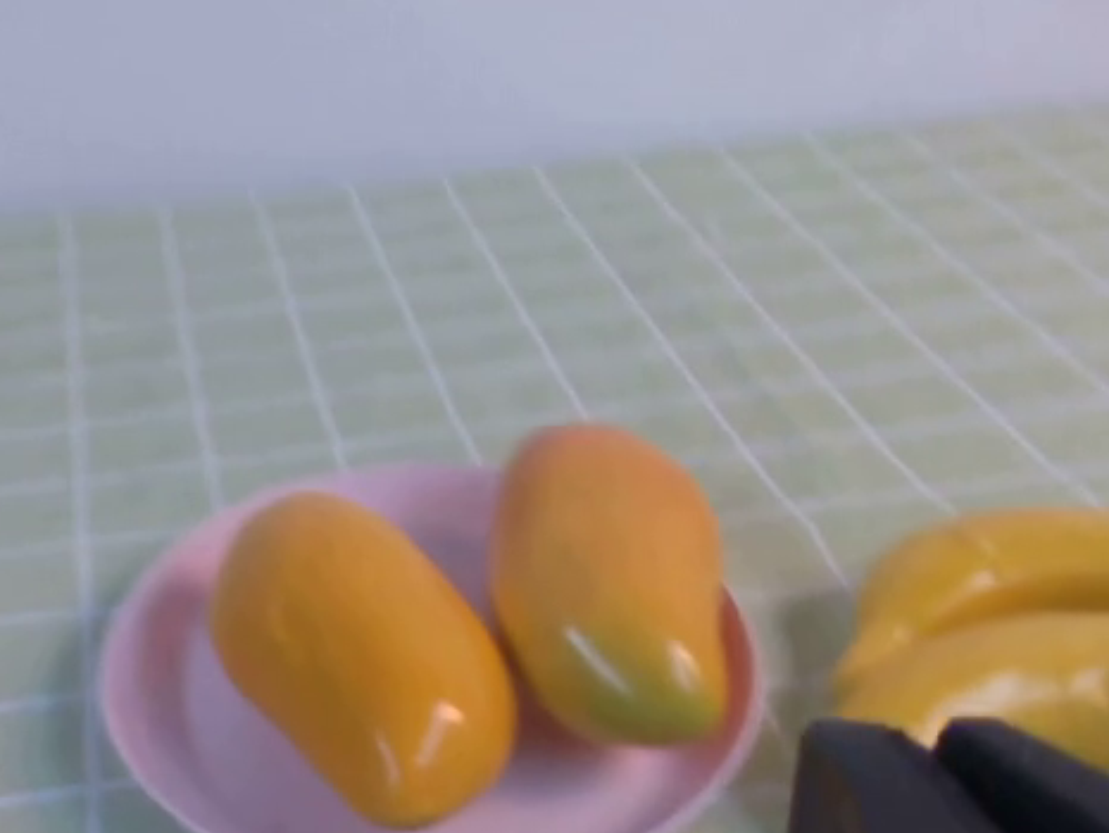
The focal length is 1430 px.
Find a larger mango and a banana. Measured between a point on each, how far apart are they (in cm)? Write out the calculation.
Larger mango: pixel (343, 631), depth ≈ 36.8 cm
Banana: pixel (1045, 672), depth ≈ 37.0 cm
Offset across the image ≈ 17.9 cm
Depth offset = 37.0 - 36.8 = 0.2 cm
Straight-line distance = √(offset across the image² + depth offset²) = √(17.9² + 0.2²) = 17.9 cm
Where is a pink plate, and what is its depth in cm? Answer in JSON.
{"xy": [574, 810], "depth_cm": 38.3}
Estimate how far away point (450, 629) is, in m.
0.371
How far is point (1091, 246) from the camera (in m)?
0.647
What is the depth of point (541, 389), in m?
0.569
